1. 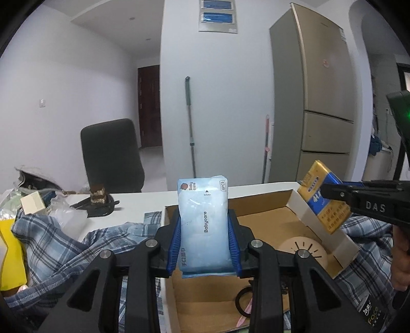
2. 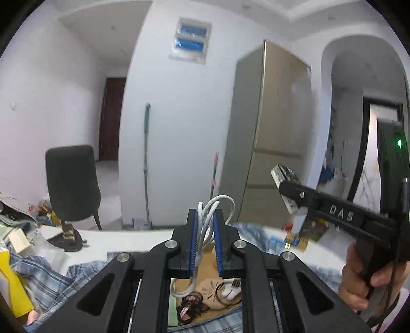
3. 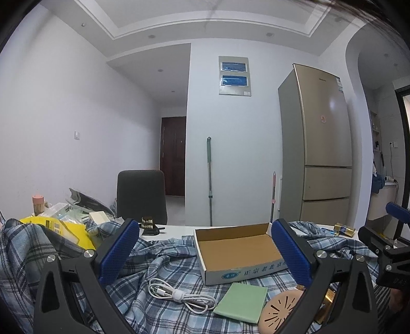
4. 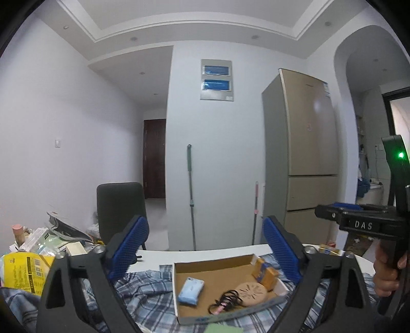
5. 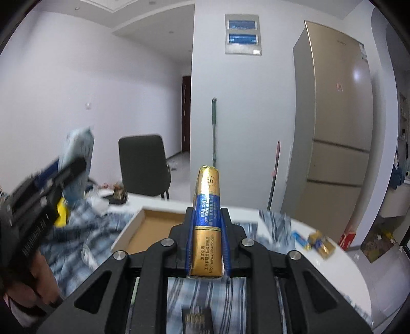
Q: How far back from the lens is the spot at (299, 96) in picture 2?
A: 945mm.
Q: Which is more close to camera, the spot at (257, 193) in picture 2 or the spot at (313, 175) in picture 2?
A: The spot at (257, 193) in picture 2.
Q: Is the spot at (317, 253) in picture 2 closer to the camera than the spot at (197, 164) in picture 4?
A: Yep.
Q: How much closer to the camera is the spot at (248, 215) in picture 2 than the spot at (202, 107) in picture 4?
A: 288mm.
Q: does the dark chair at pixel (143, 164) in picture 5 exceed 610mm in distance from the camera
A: Yep.
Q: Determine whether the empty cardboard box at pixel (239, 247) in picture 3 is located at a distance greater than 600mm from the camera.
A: Nope.
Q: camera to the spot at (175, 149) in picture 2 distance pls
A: 1338mm.
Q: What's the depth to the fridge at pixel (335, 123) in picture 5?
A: 663mm.
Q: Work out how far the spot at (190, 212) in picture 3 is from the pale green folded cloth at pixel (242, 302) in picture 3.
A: 1388mm.
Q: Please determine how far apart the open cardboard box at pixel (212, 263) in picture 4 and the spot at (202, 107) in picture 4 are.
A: 1367mm.
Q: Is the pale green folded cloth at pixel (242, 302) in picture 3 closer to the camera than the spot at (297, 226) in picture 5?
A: Yep.
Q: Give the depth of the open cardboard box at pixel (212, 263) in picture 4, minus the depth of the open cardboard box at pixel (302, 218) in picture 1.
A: 150mm.
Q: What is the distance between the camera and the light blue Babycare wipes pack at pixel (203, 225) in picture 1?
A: 105mm.
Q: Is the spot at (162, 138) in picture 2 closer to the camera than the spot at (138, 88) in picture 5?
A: Yep.
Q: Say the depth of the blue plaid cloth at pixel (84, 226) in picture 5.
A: 307mm.
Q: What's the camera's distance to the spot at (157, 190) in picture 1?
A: 2037mm.
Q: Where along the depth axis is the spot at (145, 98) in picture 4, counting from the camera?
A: 3196mm.
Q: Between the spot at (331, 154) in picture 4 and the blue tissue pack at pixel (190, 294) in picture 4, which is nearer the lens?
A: The blue tissue pack at pixel (190, 294) in picture 4.
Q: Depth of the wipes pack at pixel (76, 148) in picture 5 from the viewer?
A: 120mm.
